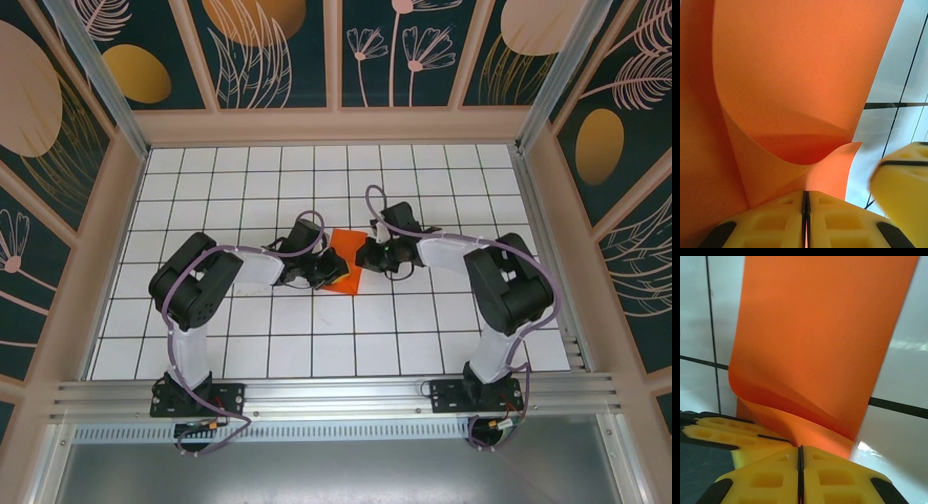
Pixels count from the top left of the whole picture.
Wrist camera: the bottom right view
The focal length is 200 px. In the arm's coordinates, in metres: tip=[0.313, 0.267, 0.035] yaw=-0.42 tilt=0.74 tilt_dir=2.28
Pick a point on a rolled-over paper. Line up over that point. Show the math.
Rolled-over paper: at (822, 333)
Going straight down, the gripper lands at: (828, 439)
Gap right in the image ≈ -0.002 m
Gap up in the image ≈ 0.056 m
Image right, in the arm's axes = (cos(yaw), sin(yaw)) = (cos(-0.42), sin(-0.42)) = (0.913, -0.408)
Image up, in the arm's axes = (-sin(yaw), cos(yaw)) = (0.408, 0.913)
Move = gap right × image right + gap up × image up = -0.002 × (0.913, -0.408) + 0.056 × (0.408, 0.913) = (0.021, 0.052) m
New position = tip + move = (0.313, 0.267) + (0.021, 0.052) = (0.334, 0.319) m
Length of the move = √(0.021² + 0.052²) = 0.056 m
Lined up before moving (within 0.02 m)? 0.056 ≥ 0.02, so no
